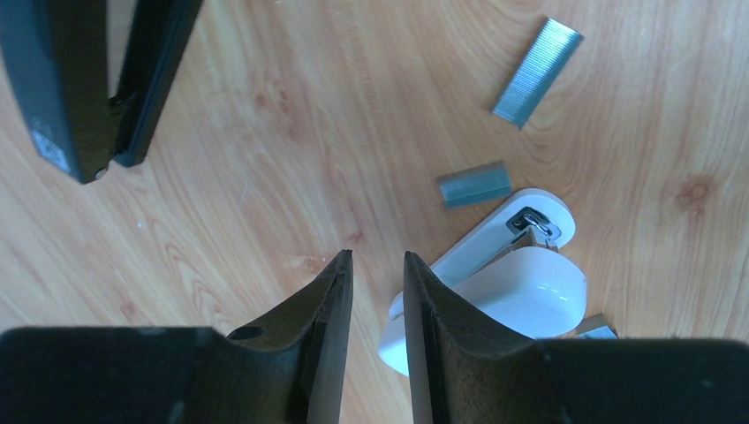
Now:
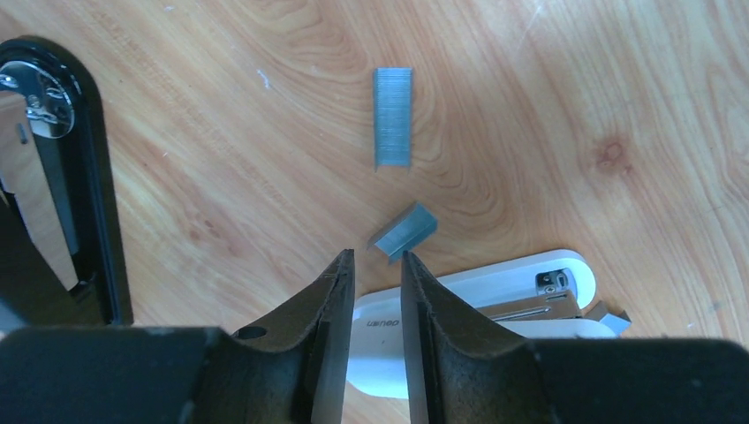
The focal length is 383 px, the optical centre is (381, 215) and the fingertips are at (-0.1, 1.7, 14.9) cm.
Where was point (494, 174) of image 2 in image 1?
[586, 166]
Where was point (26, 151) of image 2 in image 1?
out of view
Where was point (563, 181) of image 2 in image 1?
[639, 199]
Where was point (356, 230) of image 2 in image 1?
[429, 162]
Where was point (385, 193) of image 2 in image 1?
[478, 141]
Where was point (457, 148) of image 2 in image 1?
[569, 128]
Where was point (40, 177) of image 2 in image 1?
out of view
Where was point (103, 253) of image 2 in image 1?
[154, 77]
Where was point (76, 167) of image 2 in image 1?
out of view
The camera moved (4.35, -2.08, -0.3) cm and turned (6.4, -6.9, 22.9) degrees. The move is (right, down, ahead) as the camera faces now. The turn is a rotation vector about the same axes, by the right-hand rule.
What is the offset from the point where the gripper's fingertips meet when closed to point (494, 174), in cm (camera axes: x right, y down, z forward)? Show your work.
In image 1: (586, 166)
Lens distortion: small
Corrected for the turn = (586, 166) rotated by (-6.4, 6.9, -22.9) degrees = (614, 117)
Disparity in x = 614 - 494 = 120 px
Pixels from centre = 614 - 381 = 233 px
Depth = (focal length · move right - pixels from centre · move ahead) / disparity = (383 · 4.35 - 233 · (-0.3)) / 120 = (1666.05 - (-69.9)) / 120 = 1735.95 / 120 = 14.5 cm
Right of the camera = (x - centre x) · depth / focal length = (494 - 381) · 14.5 / 383 = 4.3 cm
Down from the camera = (y - centre y) · depth / focal length = (174 - 215) · 14.5 / 383 = -1.6 cm
Offset = (right, down, depth) - fingertips = (4.3, -1.6, 14.5) - (-0.1, 1.7, 14.9) = (4.4, -3.3, -0.4) cm
If I closed now, would that point be between the fingertips? no
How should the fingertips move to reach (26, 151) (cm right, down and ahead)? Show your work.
In image 1: out of view, so can't triangulate
Estimated depth ≈ 13.6 cm
Right of the camera ≈ -12.8 cm
Down from the camera ≈ -2.3 cm
Offset = (right, down, depth) - fingertips = (-12.8, -2.3, 13.6) - (-0.1, 1.7, 14.9) = (-12.7, -4.0, -1.3) cm
If I closed now, would that point be between the fingertips? no
